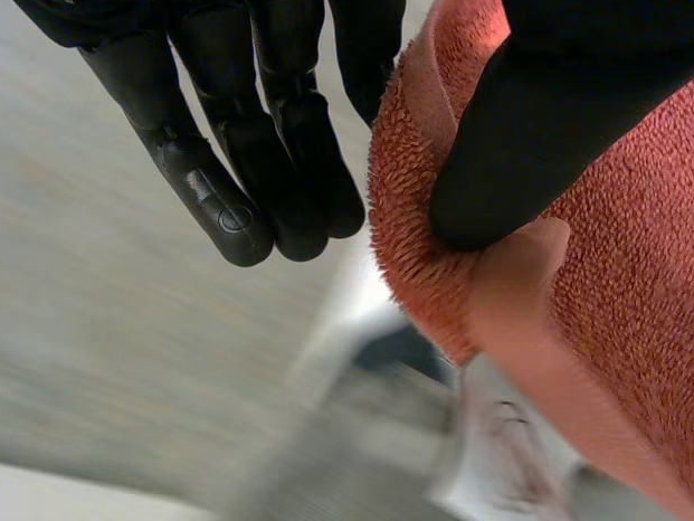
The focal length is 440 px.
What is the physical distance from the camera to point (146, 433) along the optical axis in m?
0.573

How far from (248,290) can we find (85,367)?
0.714 feet

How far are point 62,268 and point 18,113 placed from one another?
0.566 ft

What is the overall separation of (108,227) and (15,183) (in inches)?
3.94

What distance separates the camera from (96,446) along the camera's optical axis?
54.8 cm

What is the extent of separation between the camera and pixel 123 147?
51.9 centimetres

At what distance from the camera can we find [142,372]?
22.12 inches

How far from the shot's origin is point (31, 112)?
0.476 metres

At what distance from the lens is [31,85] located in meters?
0.474

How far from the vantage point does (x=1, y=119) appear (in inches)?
18.30

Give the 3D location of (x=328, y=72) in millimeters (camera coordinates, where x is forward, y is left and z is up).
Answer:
(614, 26, 263)

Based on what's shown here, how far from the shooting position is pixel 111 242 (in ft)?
1.727

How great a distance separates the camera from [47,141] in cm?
48.4

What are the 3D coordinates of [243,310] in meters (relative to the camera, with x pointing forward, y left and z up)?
(0.611, 0.144, -0.069)

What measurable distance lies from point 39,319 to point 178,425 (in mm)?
218

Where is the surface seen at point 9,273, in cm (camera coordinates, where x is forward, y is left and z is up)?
(48.5, 37.4, -1.4)

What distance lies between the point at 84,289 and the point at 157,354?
120 mm

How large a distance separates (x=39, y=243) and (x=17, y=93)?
160mm
